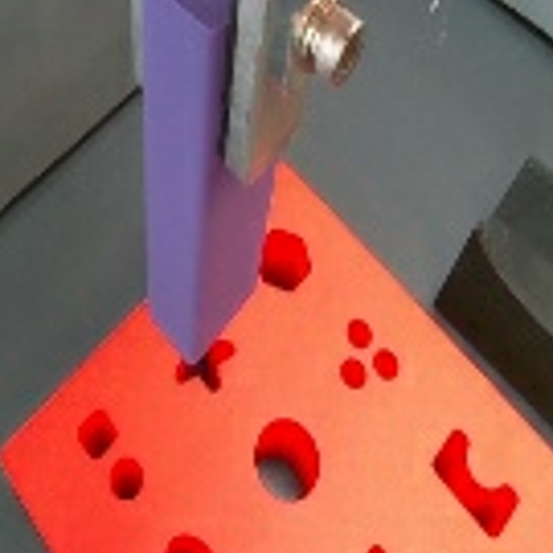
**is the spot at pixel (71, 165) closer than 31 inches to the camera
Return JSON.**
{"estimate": true}

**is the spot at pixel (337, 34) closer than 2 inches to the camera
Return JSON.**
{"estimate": false}

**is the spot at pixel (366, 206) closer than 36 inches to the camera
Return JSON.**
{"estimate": true}

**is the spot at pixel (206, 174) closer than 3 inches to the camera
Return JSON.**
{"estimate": false}

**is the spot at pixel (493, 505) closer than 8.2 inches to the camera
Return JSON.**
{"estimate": false}

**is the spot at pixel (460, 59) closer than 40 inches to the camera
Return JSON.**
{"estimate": true}

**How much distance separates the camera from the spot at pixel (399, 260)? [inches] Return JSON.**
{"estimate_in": 18.8}

